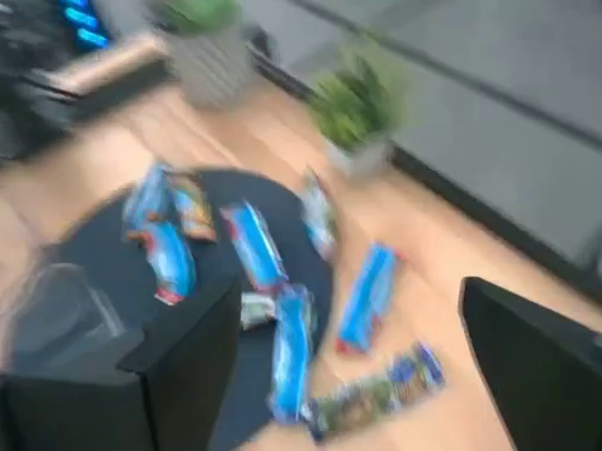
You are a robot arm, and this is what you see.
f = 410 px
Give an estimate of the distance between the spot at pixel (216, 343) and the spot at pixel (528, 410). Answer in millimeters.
65 mm
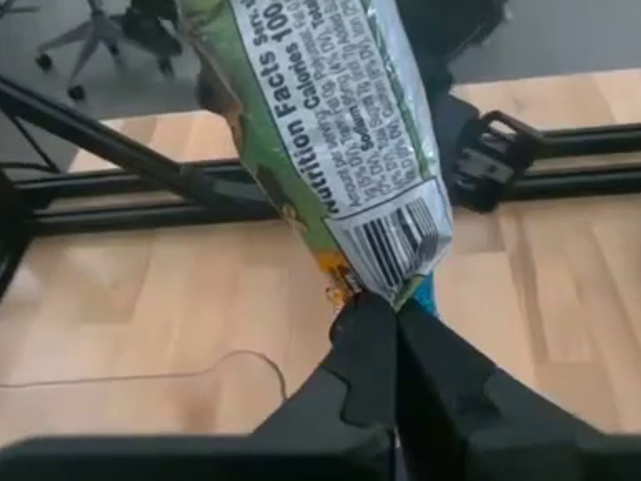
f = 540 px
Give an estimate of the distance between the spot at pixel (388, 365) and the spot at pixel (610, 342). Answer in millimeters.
398 mm
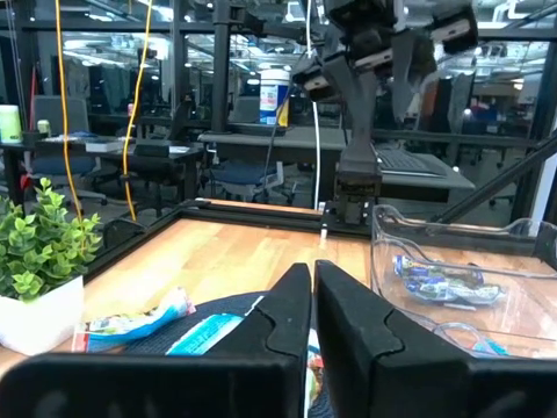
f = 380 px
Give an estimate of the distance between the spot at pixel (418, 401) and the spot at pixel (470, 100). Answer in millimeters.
3762 mm
